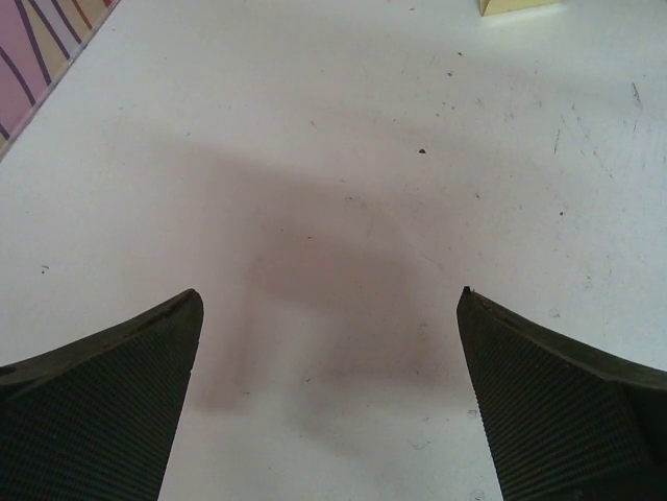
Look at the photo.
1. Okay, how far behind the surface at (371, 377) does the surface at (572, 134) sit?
approximately 39 millimeters
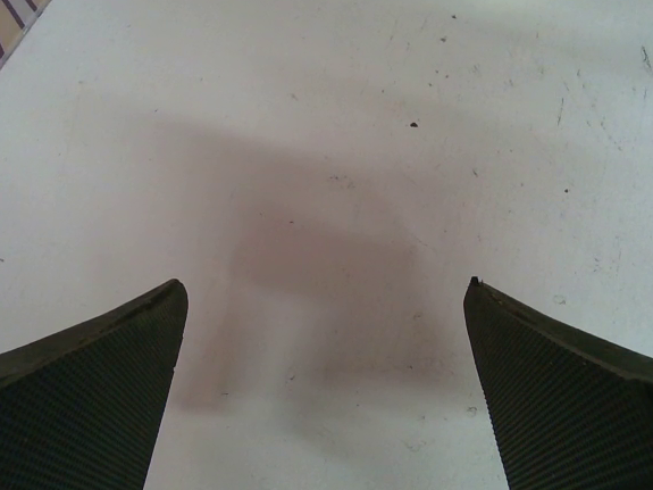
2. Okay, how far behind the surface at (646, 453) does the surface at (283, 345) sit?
approximately 114 millimeters
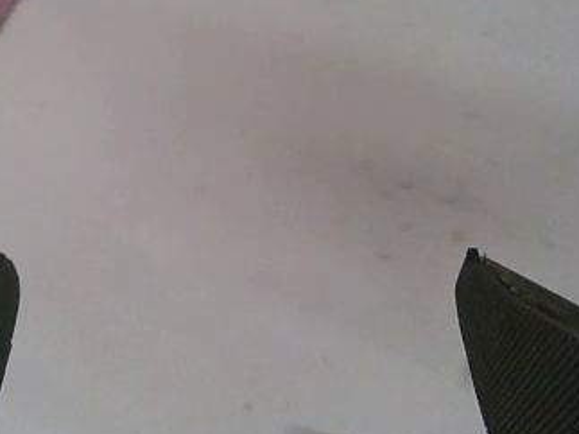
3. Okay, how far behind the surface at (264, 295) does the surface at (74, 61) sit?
approximately 72 millimeters
